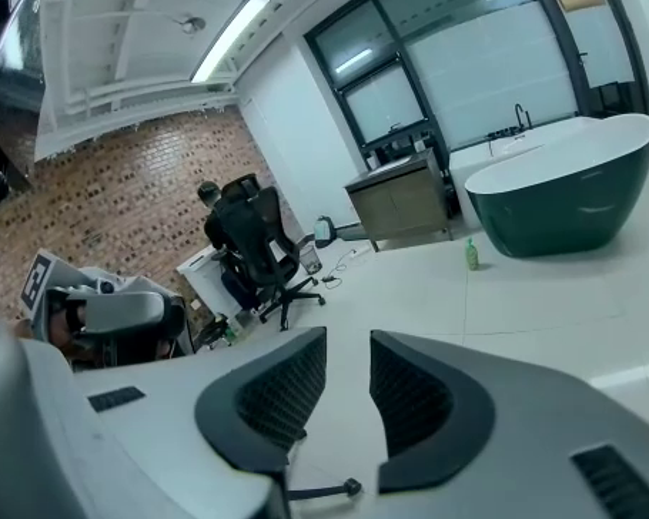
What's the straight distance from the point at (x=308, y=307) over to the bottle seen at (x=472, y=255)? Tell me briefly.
The distance is about 136 cm.
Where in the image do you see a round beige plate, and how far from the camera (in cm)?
The camera can't see the round beige plate from here.
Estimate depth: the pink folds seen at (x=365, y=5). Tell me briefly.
I can't find the pink folds in this picture.
